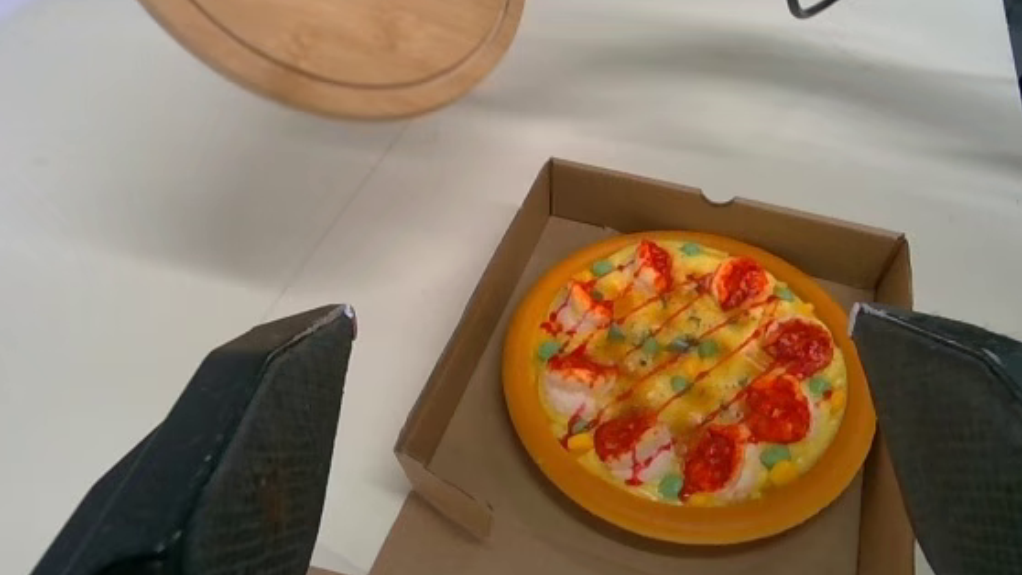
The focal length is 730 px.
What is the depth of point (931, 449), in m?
0.08
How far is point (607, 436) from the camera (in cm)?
29.8
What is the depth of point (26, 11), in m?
0.62
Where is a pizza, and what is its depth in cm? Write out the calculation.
Pixel: (691, 381)
Edge pixels: (557, 295), (821, 455)
Size in the image = √((821 − 557)² + (455 − 295)²) = 309 px
Physical size ≈ 13.3 cm
Depth = focal length × physical size ÷ size in the image = 730 × 13.3 ÷ 309 = 31.4 cm
